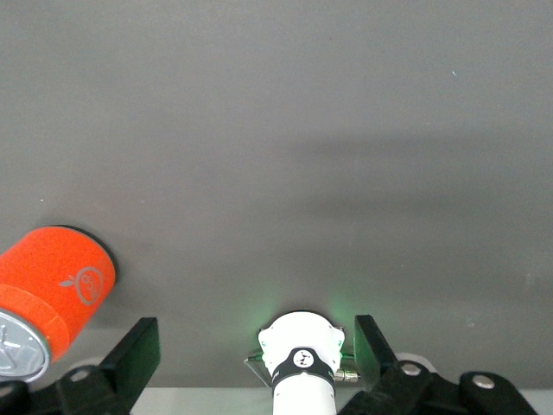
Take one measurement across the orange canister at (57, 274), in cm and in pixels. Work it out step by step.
True size: about 22.9 cm
Opposite edges: (57, 226), (57, 358)
Size in pixels = 358 - 226 = 132 px
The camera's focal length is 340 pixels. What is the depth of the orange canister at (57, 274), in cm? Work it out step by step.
Distance from the camera = focal length * true size / size in pixels = 340 * 22.9 / 132 = 59.0 cm
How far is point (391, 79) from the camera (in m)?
0.500
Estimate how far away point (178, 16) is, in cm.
46.8
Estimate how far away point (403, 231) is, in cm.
61.9
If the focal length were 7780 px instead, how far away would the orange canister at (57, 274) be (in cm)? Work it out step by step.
Distance from the camera = focal length * true size / size in pixels = 7780 * 22.9 / 132 = 1349.7 cm
